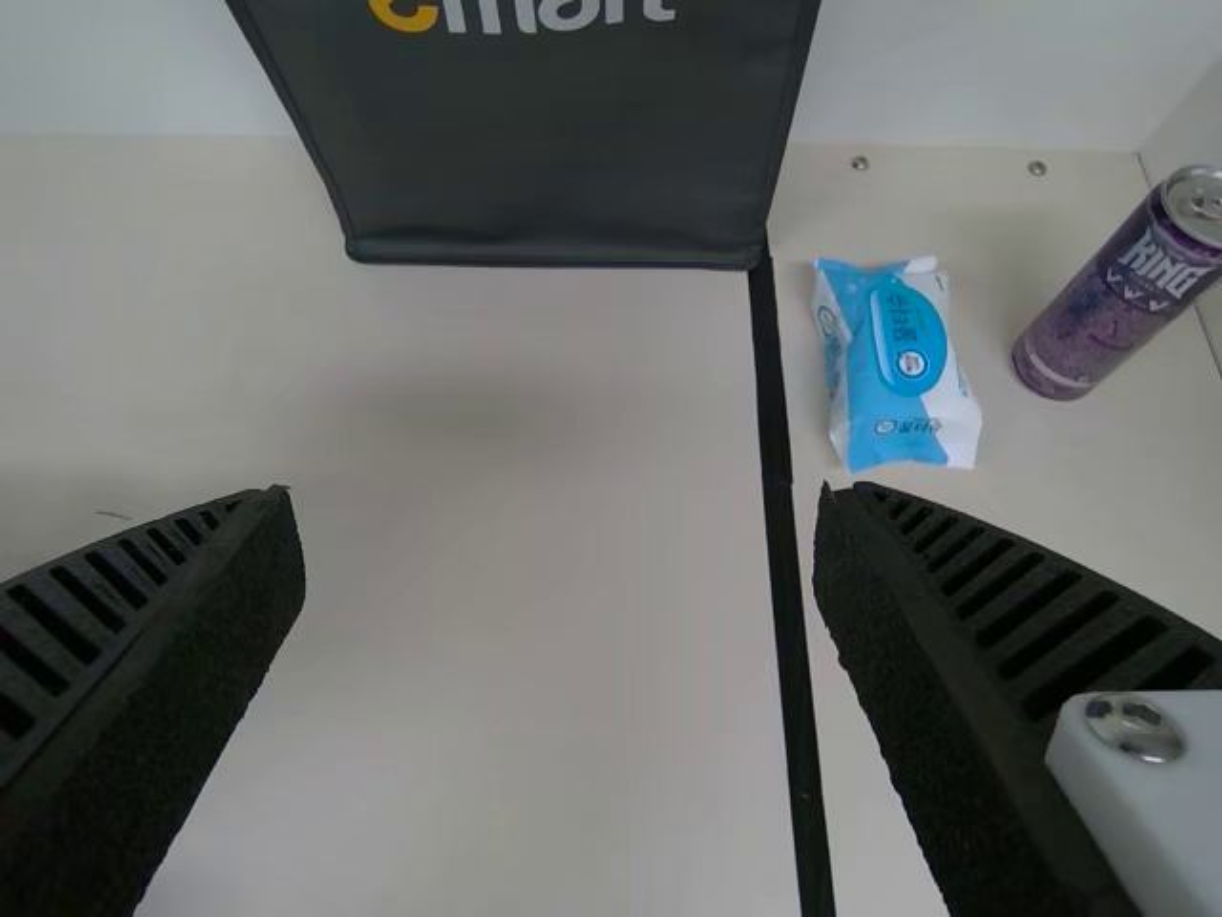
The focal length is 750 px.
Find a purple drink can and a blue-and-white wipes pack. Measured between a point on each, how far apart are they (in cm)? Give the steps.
Purple drink can: at (1159, 258), depth ≈ 38.0 cm
Blue-and-white wipes pack: at (905, 405), depth ≈ 44.2 cm
Gap in the image plane ≈ 12.9 cm
Depth gap = 44.2 − 38.0 = 6.2 cm
Distance = √(gap in the image plane² + depth gap²) = √(12.9² + 6.2²) = 14.3 cm
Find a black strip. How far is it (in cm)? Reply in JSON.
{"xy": [812, 851], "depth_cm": 38.4}
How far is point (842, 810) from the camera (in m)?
0.392
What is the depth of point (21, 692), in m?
0.070
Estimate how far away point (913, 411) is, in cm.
44.3
